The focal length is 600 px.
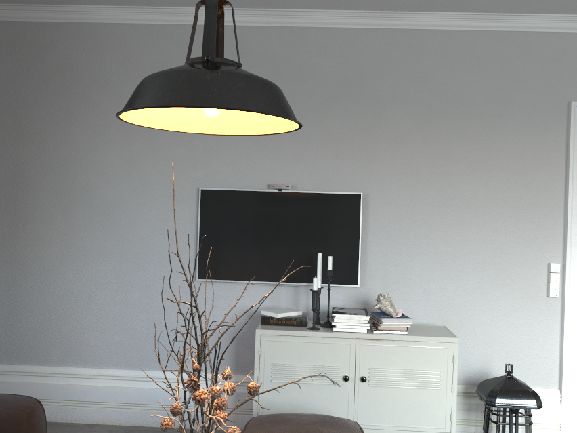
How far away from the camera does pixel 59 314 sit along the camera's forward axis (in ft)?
13.3

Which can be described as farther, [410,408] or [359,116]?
[359,116]

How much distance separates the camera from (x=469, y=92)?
3867mm

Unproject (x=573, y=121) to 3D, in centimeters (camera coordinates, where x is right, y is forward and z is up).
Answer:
(182, 379, 60)

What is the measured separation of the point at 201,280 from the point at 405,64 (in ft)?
6.35

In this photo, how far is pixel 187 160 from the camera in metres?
3.99

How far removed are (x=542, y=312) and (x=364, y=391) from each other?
4.39 ft

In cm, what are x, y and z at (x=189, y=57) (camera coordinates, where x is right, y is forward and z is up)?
(-28, 167, 44)

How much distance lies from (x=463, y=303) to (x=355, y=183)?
1044 millimetres

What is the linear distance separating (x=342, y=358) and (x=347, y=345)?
8 cm

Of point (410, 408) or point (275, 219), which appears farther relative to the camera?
point (275, 219)

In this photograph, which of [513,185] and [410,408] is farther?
[513,185]

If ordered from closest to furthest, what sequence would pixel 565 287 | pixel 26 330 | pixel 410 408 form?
pixel 410 408 < pixel 565 287 < pixel 26 330

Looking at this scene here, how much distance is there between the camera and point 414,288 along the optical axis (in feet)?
12.8

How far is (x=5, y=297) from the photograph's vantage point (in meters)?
4.07

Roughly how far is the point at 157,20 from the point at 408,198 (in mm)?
2021

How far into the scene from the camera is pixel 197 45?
3978mm

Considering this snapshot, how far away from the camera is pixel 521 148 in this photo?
3.84 metres

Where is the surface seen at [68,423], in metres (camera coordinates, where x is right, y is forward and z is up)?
(-1.44, 3.98, -1.36)

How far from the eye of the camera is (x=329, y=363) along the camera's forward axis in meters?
3.41

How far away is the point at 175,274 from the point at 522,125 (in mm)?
2461

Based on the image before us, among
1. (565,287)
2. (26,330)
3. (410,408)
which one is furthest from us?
(26,330)

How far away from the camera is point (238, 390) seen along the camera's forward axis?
3.94 meters
